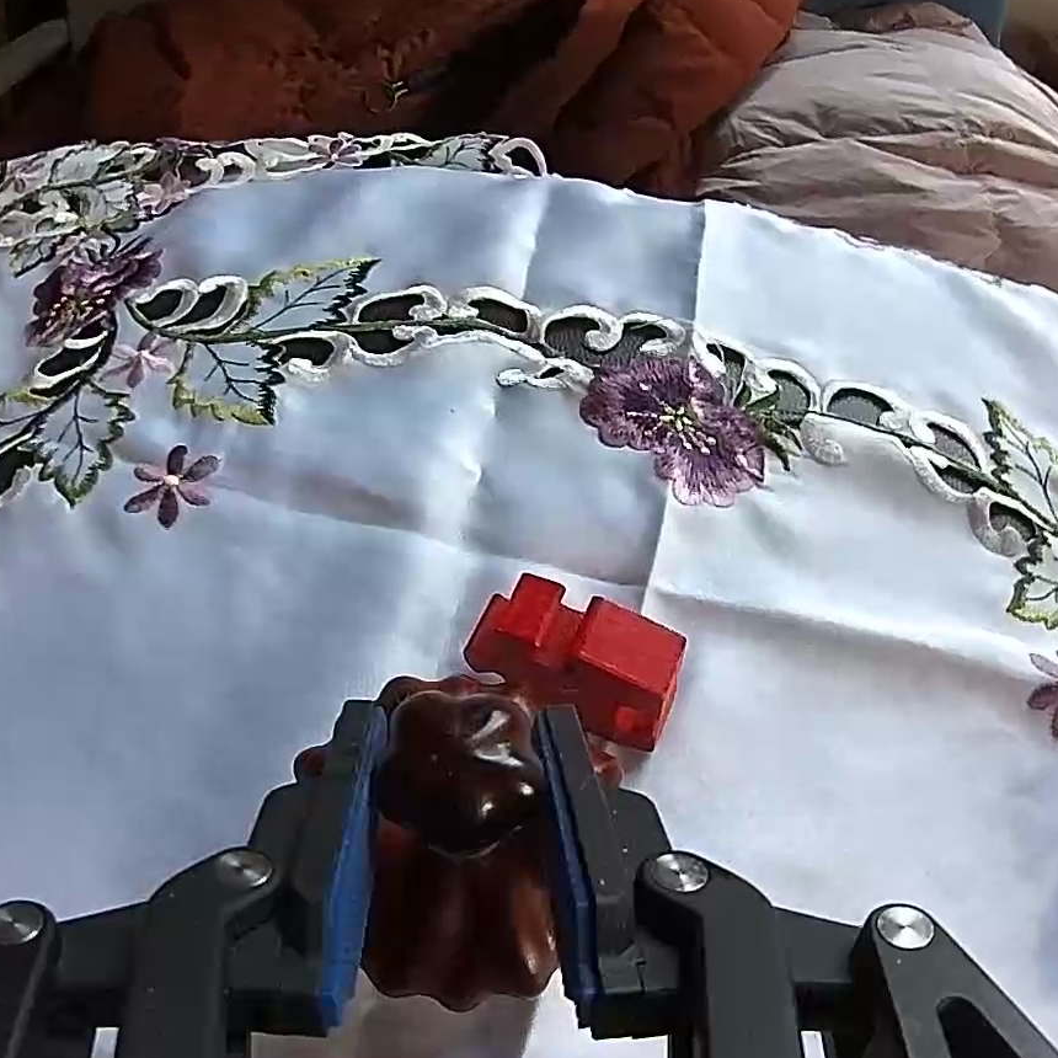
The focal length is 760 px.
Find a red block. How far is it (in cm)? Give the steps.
Location: (607, 658)
Endpoints: (483, 613), (671, 699)
Size in pixels = sqrt((671 - 483)**2 + (699 - 613)**2) = 207 px
True size ~ 4.2 cm
Depth = focal length * true size / size in pixels = 760 * 4.2 / 207 = 15.4 cm
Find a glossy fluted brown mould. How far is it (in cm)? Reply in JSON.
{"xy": [457, 925], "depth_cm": 11.0}
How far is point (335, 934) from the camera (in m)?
0.07
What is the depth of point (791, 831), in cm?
14.7
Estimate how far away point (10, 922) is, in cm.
6.3
